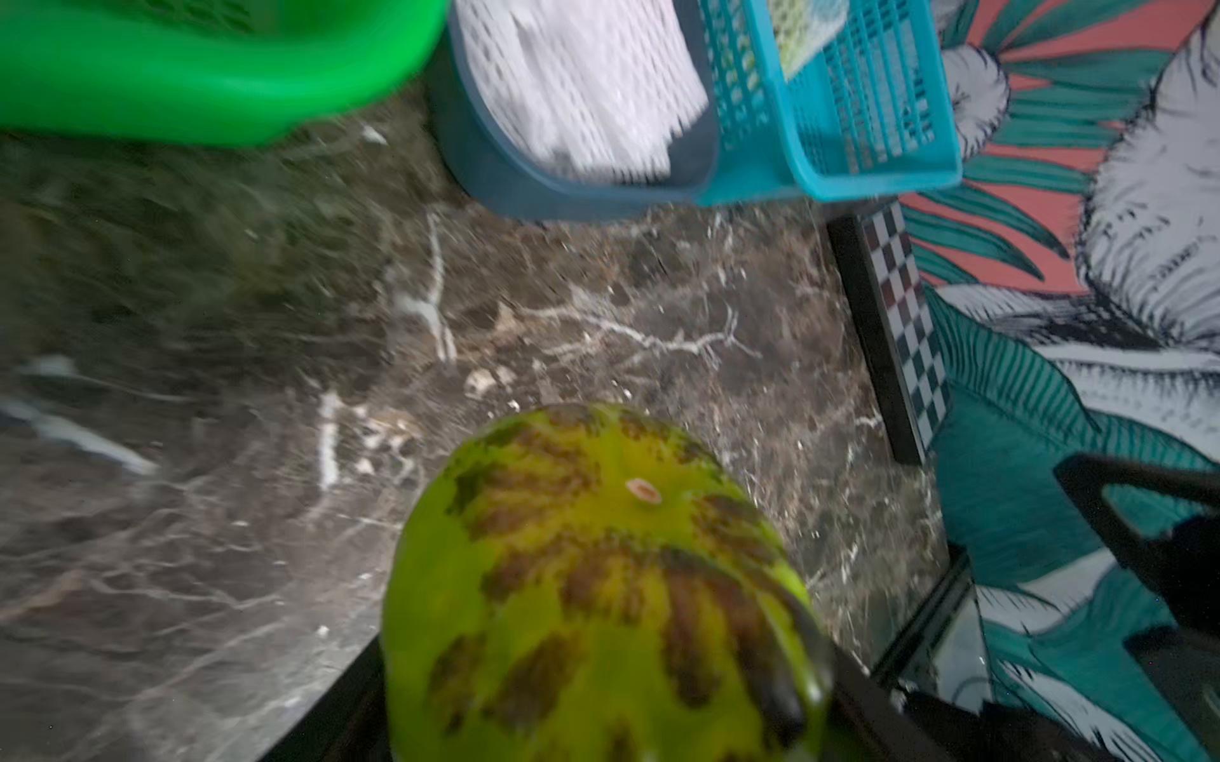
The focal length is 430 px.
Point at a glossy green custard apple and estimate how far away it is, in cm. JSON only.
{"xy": [599, 623], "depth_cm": 4.9}
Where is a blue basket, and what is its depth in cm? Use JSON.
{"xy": [845, 133], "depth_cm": 48.8}
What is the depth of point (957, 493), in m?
0.621
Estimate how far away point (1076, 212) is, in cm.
49.9
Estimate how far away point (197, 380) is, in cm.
15.9
